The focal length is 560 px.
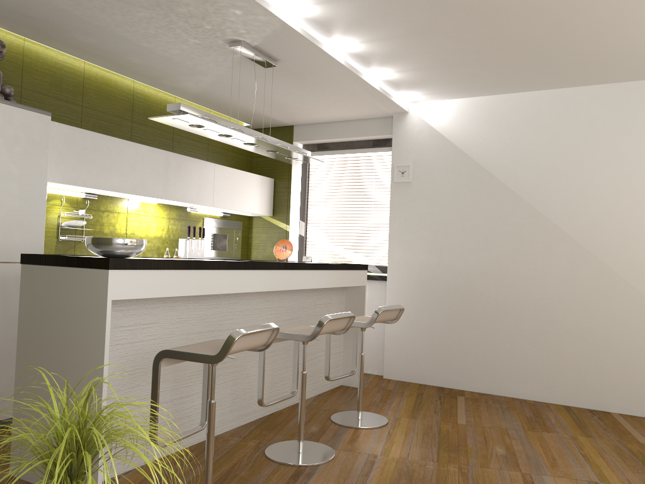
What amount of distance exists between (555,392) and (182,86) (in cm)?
425

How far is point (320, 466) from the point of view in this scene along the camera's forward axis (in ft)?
10.3

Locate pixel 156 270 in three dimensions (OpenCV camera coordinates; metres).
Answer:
(-0.84, 0.14, 2.84)

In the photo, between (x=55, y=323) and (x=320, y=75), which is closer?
(x=55, y=323)

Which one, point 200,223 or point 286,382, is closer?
point 286,382

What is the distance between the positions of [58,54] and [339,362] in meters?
3.48

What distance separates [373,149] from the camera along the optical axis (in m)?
6.07

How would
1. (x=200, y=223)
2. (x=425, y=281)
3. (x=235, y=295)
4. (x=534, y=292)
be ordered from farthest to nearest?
(x=200, y=223)
(x=425, y=281)
(x=534, y=292)
(x=235, y=295)

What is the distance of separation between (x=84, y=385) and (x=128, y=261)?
2.01ft

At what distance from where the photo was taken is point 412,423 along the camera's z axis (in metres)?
4.06

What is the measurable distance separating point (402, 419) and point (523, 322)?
1.56 metres

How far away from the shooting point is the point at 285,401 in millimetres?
4349

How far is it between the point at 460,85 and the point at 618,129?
1359 millimetres

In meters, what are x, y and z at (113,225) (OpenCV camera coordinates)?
(-1.81, -0.14, 4.85)

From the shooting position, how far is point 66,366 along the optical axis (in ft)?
8.83

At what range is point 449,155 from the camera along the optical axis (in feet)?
17.6

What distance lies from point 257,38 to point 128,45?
39.5 inches

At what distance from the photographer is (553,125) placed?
4932mm

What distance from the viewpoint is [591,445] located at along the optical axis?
12.3ft

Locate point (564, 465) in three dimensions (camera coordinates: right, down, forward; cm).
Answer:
(144, 133, 333)

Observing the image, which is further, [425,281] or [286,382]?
[425,281]

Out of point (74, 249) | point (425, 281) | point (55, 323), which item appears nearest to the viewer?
point (55, 323)

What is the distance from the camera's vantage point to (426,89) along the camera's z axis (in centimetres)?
512
